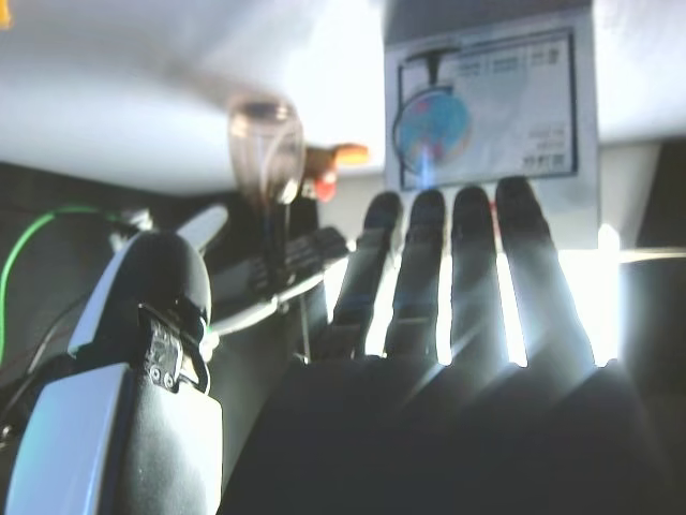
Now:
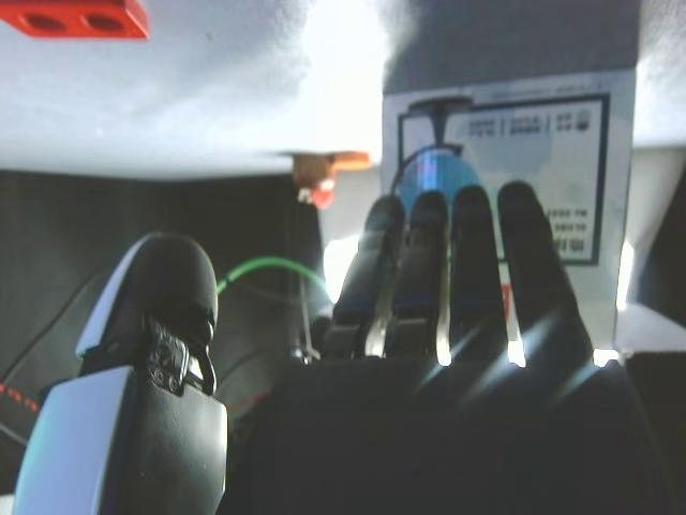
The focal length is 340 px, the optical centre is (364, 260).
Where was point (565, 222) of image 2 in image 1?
[545, 141]
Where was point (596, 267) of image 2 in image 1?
[576, 178]
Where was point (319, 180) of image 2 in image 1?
[323, 173]
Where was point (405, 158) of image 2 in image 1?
[404, 100]
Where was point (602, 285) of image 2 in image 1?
[582, 193]
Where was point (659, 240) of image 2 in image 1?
[644, 230]
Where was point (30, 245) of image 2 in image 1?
[38, 241]
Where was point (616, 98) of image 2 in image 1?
[579, 32]
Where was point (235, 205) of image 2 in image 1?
[238, 215]
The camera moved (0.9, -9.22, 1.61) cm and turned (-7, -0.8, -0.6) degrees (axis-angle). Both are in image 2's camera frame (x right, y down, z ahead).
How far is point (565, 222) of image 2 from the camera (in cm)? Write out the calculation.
Match in image 1: (545, 141)
Lens distortion: small
Without the rotation = (545, 141) rotated by (7, 0.8, 0.6) degrees = (562, 93)
Shift in y = 93 - 222 = -129 px
Pixels from centre = 93 - 260 = -167 px
Depth = (focal length × move down - pixels from centre × move ahead) / shift = (340 × (-9.22) - (-167) × 1.61) / (-129) = (-3134.8 - (-268.87)) / (-129) = -2865.93 / (-129) = 22.2 cm
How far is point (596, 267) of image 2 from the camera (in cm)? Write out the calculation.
Match in image 1: (576, 178)
Lens distortion: small
Without the rotation = (576, 178) rotated by (7, 0.8, 0.6) degrees = (592, 134)
Shift in y = 134 - 267 = -133 px
Pixels from centre = 134 - 260 = -126 px
Depth = (focal length × move down - pixels from centre × move ahead) / shift = (340 × (-9.22) - (-126) × 1.61) / (-133) = (-3134.8 - (-202.86)) / (-133) = -2931.94 / (-133) = 22.0 cm
